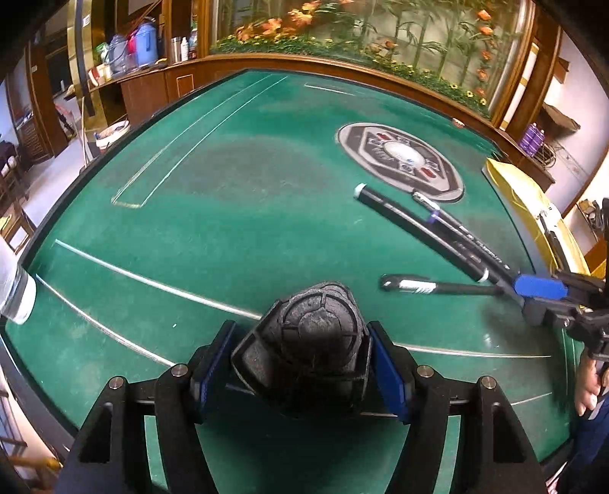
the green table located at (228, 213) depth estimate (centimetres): 17.9
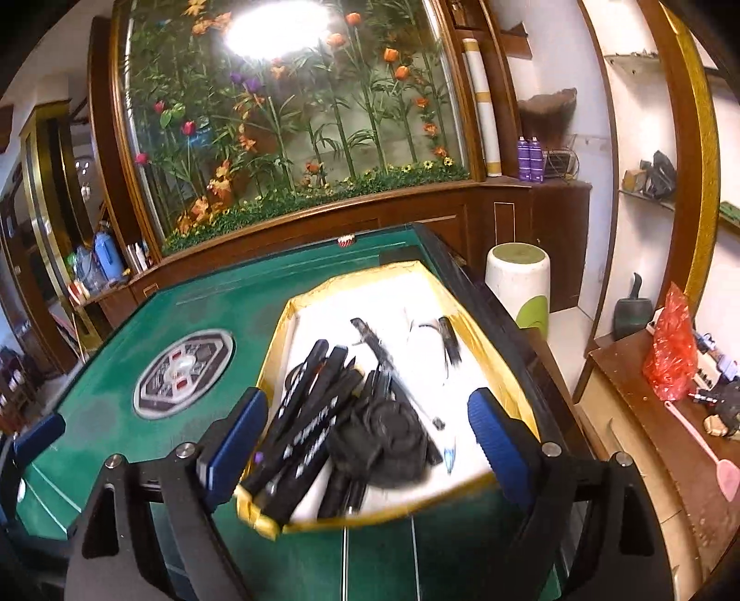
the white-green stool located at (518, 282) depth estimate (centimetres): 96.8
